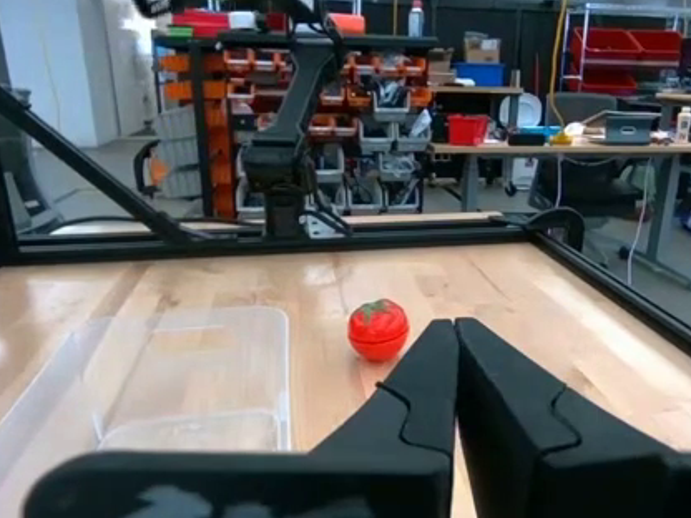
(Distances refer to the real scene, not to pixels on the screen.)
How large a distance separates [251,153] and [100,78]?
4.778 metres

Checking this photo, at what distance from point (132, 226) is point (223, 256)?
16.0cm

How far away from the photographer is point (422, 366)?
3.16 inches

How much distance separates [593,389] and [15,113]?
665 mm

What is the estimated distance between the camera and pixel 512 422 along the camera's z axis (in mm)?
65

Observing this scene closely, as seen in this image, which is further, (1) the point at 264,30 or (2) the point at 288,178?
(1) the point at 264,30

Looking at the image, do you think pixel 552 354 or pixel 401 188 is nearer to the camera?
pixel 552 354

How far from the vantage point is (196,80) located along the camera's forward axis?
2.247 meters

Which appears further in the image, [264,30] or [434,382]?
[264,30]

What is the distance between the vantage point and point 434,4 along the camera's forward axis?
3.522m

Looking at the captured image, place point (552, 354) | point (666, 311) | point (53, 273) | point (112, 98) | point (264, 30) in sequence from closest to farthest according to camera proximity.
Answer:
point (552, 354), point (666, 311), point (53, 273), point (264, 30), point (112, 98)

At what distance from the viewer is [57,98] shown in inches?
186.46

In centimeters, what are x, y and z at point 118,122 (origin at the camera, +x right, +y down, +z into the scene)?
(-203.0, -124.1, 504.2)

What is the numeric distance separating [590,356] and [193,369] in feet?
1.126

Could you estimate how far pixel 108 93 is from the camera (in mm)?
4920

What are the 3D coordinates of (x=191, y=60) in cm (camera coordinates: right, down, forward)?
(-61.4, -80.4, 222.3)

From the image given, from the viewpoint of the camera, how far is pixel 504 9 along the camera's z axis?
137.26 inches

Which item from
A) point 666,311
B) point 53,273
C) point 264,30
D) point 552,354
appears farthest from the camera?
point 264,30

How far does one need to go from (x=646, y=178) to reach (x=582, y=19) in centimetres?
146.9

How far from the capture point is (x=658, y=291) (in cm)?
235.7

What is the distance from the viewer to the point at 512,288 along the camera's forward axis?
59.5 cm

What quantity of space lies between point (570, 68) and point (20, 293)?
11.711 feet

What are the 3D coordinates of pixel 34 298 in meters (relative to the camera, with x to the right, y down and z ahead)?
(-0.329, 0.041, 0.606)
